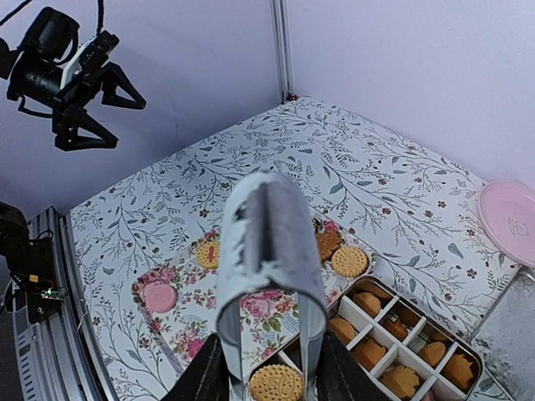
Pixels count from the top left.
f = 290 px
Sideways bump of the round golden cookie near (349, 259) with the gripper: trailing edge is left or right, camera view?
A) left B) right
A
Viewing the camera frame through a mirror by mistake, on which side of the gripper would the round golden cookie seem to be, left or right?
A) right B) left
B
